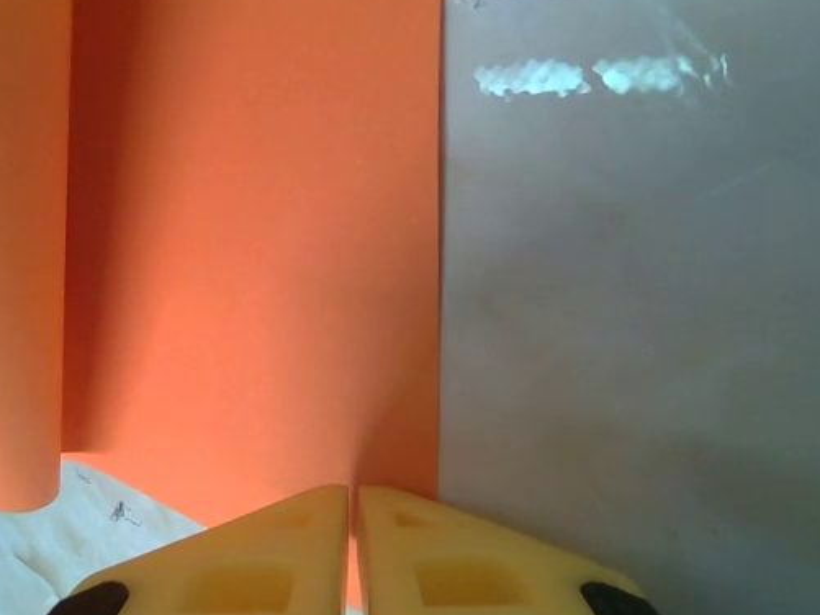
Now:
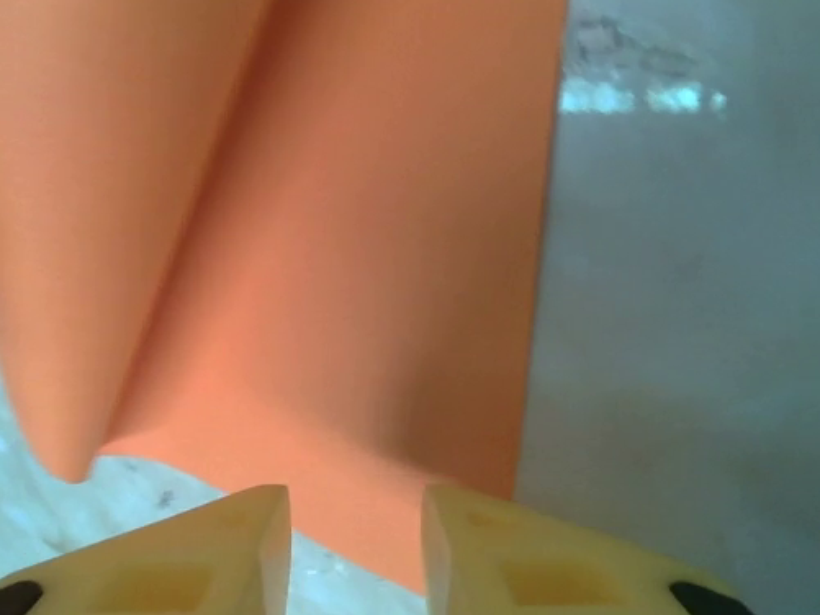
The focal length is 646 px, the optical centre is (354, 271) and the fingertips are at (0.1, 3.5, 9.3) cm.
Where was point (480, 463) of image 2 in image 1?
[409, 464]
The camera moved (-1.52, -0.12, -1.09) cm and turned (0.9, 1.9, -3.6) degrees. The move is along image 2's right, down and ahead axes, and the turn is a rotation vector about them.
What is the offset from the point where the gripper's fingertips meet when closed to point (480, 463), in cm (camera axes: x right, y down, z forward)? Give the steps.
Match in image 1: (409, 464)
Lens distortion: small
With the camera's turn undone = (409, 464) rotated by (-0.9, -1.9, 3.6) degrees = (375, 477)
Parallax in x = 375 - 480 = -105 px
Pixels from centre = 375 - 354 = 21 px
Depth = (focal length · move right - pixels from centre · move ahead) / parallax = (646 · (-1.52) - 21 · (-1.09)) / (-105) = (-981.92 - (-22.89)) / (-105) = -959.03 / (-105) = 9.1 cm
Right of the camera = (x - centre x) · depth / focal length = (480 - 354) · 9.1 / 646 = 1.8 cm
Down from the camera = (y - centre y) · depth / focal length = (463 - 271) · 9.1 / 646 = 2.7 cm
Offset = (right, down, depth) - fingertips = (1.8, 2.7, 9.1) - (0.1, 3.5, 9.3) = (1.7, -0.8, -0.2) cm
Would closing now pinch that exact spot? yes
